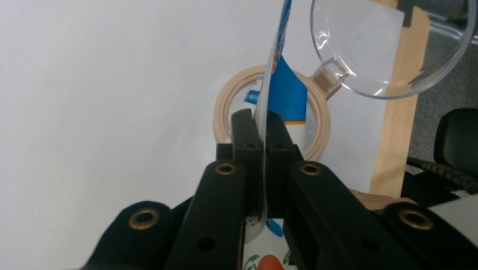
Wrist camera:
Compute the depth of point (400, 161) in camera coordinates.
1) 28 cm
2) 13 cm
3) 125 cm
4) 59 cm
=> 1
Point (56, 172) is it farther from camera than point (285, 53)?
1) Yes
2) No
=> 2
How far from point (285, 53) is point (264, 203)?
1) 24 cm
2) 42 cm
=> 1
how much farther is point (62, 237) compared to point (264, 203)
1) 24 cm
2) 8 cm
3) 13 cm
4) 43 cm
=> 3
